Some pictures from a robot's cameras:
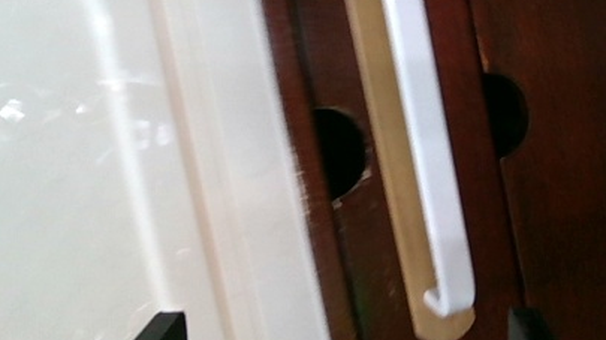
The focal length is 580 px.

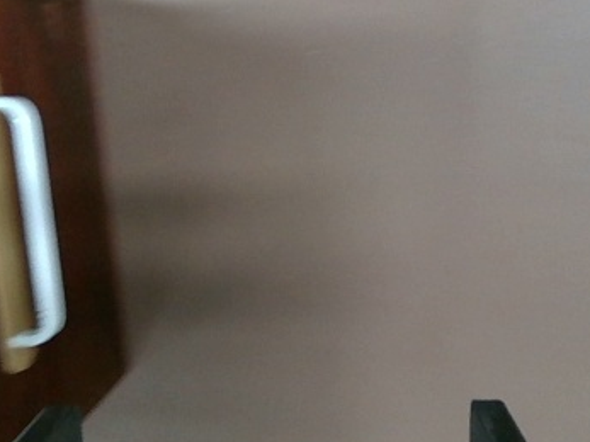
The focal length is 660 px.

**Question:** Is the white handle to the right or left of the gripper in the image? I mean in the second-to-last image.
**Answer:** Right

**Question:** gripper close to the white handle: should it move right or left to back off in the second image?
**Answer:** Right

